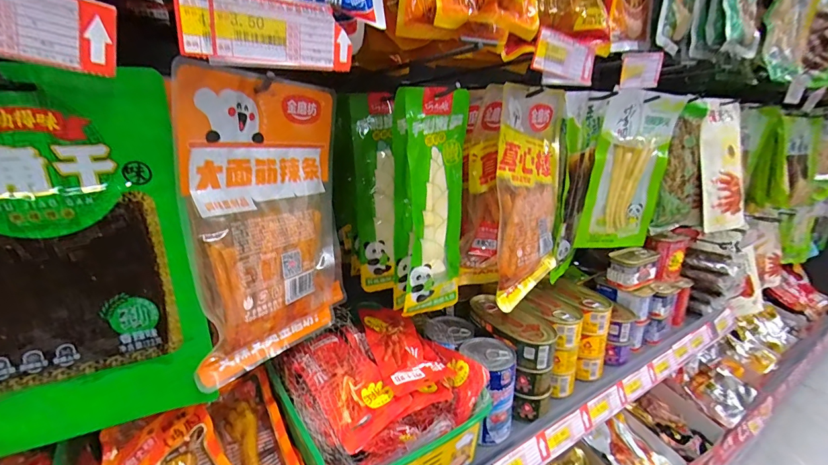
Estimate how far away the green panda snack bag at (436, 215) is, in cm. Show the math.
Opposite edges: (430, 86), (430, 310)
Real size ≈ 26.2 cm
Size in pixels = 310 - 86 = 224 px
Focal length ≈ 380 px
Distance from the camera = focal length · real size / size in pixels = 380 · 26.2 / 224 = 44.4 cm
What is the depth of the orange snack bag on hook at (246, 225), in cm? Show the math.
Opposite edges: (194, 59), (209, 392)
Real size ≈ 31.7 cm
Size in pixels = √((209 - 194)² + (392 - 59)²) = 333 px
Distance from the camera = focal length · real size / size in pixels = 380 · 31.7 / 333 = 36.2 cm
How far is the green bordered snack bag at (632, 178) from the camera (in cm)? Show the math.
Opposite edges: (652, 91), (602, 248)
Real size ≈ 27.1 cm
Size in pixels = √((652 - 602)² + (248 - 91)²) = 165 px
Distance from the camera = focal length · real size / size in pixels = 380 · 27.1 / 165 = 62.4 cm
